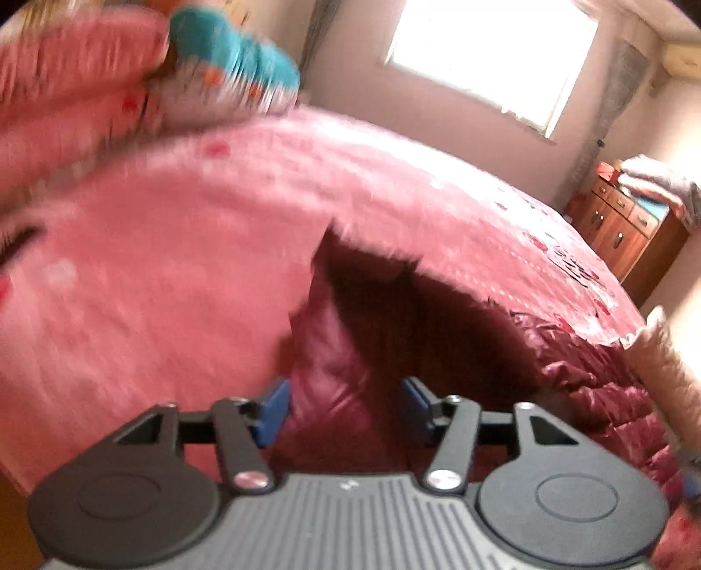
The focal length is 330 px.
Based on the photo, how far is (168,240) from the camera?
0.38 meters

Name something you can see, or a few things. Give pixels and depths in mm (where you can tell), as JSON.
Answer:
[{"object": "wooden dresser", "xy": [622, 228], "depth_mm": 1416}, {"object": "pink bed", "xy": [154, 285], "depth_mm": 315}, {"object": "window", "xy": [491, 57]}, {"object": "maroon puffer jacket", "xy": [351, 351]}]

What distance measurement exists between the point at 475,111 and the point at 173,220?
232.9cm

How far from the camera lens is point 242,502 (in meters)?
0.05

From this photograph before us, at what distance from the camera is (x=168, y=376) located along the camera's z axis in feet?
0.80

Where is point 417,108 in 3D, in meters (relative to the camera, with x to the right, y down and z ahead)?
(0.497, -1.463, 2.047)

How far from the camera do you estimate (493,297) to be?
19.80 inches

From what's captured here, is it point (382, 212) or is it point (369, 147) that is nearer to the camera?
point (382, 212)

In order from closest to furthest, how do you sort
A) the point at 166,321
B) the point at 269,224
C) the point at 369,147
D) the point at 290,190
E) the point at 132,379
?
the point at 132,379 < the point at 166,321 < the point at 269,224 < the point at 290,190 < the point at 369,147

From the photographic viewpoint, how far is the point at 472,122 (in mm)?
2007

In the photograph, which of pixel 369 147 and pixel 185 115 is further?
pixel 369 147

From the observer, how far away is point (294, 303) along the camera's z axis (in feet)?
1.20

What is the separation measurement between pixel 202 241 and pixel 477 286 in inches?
16.66

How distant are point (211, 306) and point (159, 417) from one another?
255mm

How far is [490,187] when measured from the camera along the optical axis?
3.774 ft

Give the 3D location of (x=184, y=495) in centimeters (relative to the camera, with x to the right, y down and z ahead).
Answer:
(-3.2, 3.6, 5.2)

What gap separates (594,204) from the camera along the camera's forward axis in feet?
5.72

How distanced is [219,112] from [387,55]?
6.099ft
